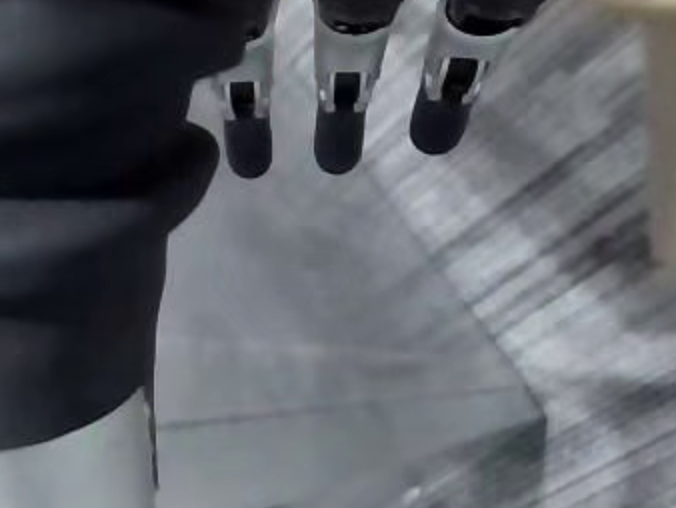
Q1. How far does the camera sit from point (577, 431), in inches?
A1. 23.1 inches

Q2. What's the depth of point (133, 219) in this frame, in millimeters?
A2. 55 millimeters

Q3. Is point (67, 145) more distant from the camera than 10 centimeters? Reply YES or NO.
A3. NO

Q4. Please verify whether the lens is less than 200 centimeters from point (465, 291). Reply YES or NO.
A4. YES

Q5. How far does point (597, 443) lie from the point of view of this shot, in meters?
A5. 0.578 meters

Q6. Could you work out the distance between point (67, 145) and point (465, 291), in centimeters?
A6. 61.9 centimeters

